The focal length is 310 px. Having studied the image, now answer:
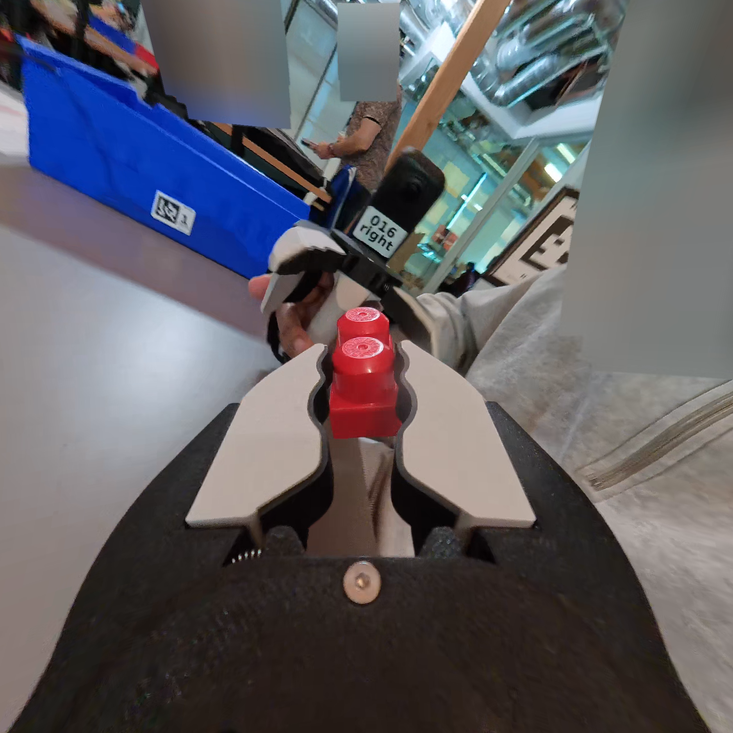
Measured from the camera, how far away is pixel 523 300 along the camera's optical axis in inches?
13.41

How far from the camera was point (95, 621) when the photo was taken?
0.049 meters

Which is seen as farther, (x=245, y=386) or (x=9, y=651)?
(x=245, y=386)

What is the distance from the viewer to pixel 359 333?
0.150 m

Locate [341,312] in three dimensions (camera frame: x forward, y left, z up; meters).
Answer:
(0.248, 0.019, 0.043)

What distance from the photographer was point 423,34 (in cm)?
402.1

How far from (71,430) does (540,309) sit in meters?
0.376

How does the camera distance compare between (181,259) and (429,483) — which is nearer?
(429,483)

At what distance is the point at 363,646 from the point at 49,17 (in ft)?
11.101

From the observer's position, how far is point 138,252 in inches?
12.36

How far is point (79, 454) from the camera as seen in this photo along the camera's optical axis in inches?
5.74

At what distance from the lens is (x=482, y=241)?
13.545 ft

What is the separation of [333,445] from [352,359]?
5.74 inches

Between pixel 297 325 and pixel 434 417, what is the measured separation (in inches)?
7.13

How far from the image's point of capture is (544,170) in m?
3.848

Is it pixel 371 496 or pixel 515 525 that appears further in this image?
pixel 371 496

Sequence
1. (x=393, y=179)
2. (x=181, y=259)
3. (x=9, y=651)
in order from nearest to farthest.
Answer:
1. (x=9, y=651)
2. (x=393, y=179)
3. (x=181, y=259)

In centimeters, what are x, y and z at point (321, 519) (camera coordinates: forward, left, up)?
(19.3, 2.7, -9.4)

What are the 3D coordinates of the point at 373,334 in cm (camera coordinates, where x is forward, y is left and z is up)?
(15.2, -0.3, 1.6)

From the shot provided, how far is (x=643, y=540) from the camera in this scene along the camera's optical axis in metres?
0.167

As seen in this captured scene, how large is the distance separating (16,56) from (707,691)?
137.2 centimetres

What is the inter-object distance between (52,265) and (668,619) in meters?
0.423

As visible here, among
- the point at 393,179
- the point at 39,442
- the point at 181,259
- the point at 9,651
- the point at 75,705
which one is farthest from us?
the point at 181,259
